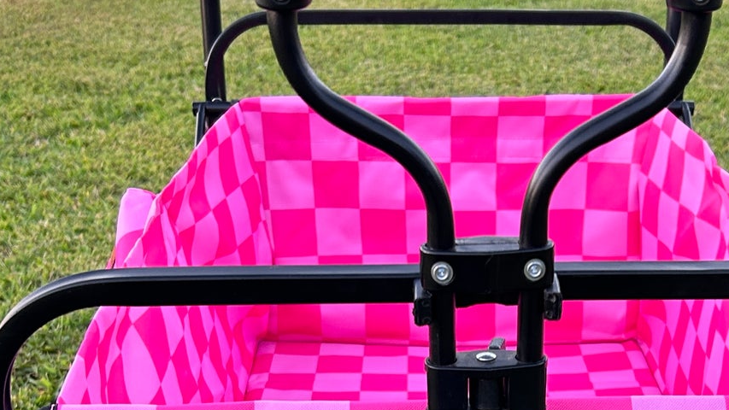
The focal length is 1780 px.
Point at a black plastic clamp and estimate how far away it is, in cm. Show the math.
Pixel: (486, 270)
Opposite edges: (418, 272), (554, 268)
Apparent span = sqrt((554 - 418)^2 + (272 - 268)^2) = 136 px
Actual span: about 6.6 cm
Distance = focal length * actual span / apparent span = 1780 * 6.6 / 136 = 86.4 cm
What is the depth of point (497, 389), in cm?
89.1
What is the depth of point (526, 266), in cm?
85.9
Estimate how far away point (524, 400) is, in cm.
89.0
